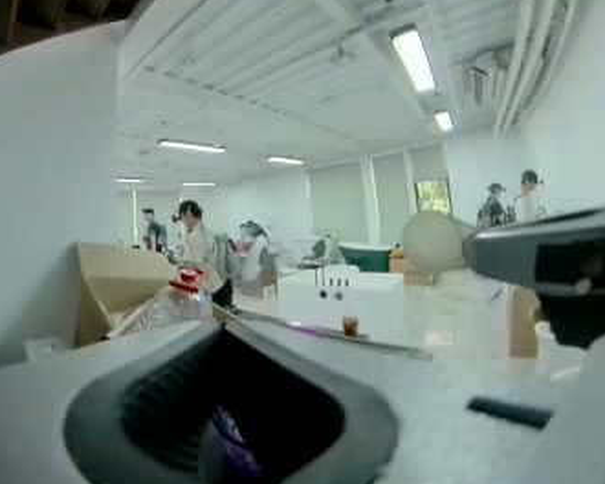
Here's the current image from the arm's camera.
**Camera distance of point (77, 288) (cm)?**
113 cm

**Can you tell how far point (24, 264) is from the camera (cm)?**
88 cm

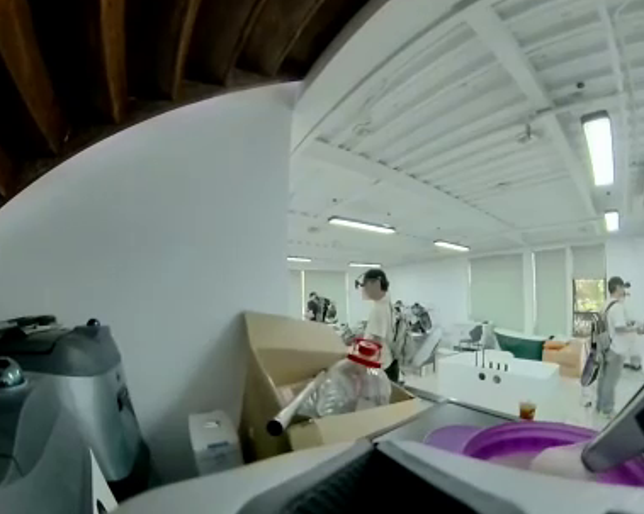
**Camera distance of point (228, 394) (cm)?**
115 cm

**Can you tell how far point (503, 94) is from the camera (cm)?**
145 cm

